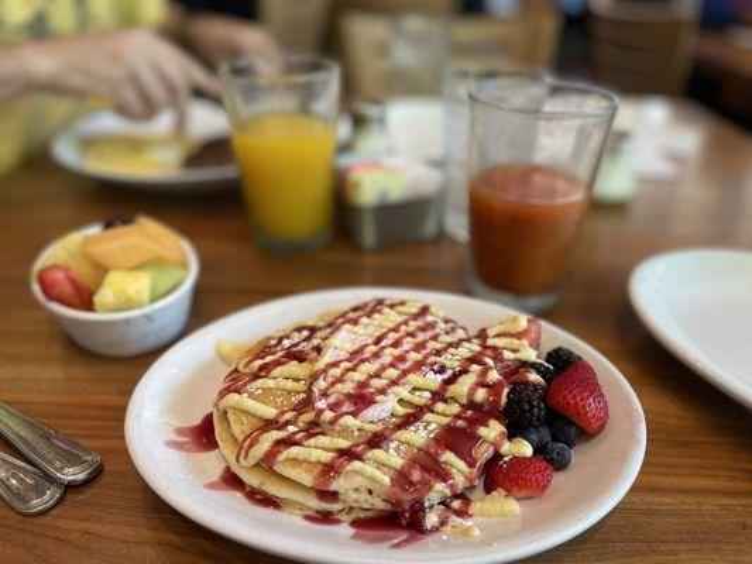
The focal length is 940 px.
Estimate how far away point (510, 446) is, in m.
0.461
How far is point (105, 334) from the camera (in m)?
0.538
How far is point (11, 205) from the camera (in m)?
0.730
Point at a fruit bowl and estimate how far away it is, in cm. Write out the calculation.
Pixel: (126, 322)
Edges: (37, 301), (188, 313)
Size in pixels = sqrt((188 - 37)^2 + (313 - 301)^2) = 151 px
True size: about 8.7 cm
Depth = focal length * true size / size in pixels = 940 * 8.7 / 151 = 54.2 cm
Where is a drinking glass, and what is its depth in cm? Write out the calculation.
Pixel: (529, 184)
Edges: (512, 305), (549, 79)
Size in pixels = sqrt((549 - 512)^2 + (305 - 79)^2) = 229 px
True size: about 14.2 cm
Depth = focal length * true size / size in pixels = 940 * 14.2 / 229 = 58.3 cm
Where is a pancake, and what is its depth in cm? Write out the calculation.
Pixel: (373, 409)
Edges: (217, 437), (542, 381)
Size in pixels = sqrt((542 - 217)^2 + (437 - 381)^2) = 330 px
True size: about 16.3 cm
Depth = focal length * true size / size in pixels = 940 * 16.3 / 330 = 46.4 cm
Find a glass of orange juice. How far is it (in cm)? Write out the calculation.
Pixel: (285, 147)
Edges: (284, 59), (295, 251)
Size in pixels = sqrt((295 - 284)^2 + (251 - 59)^2) = 192 px
True size: about 13.4 cm
Depth = focal length * true size / size in pixels = 940 * 13.4 / 192 = 65.6 cm
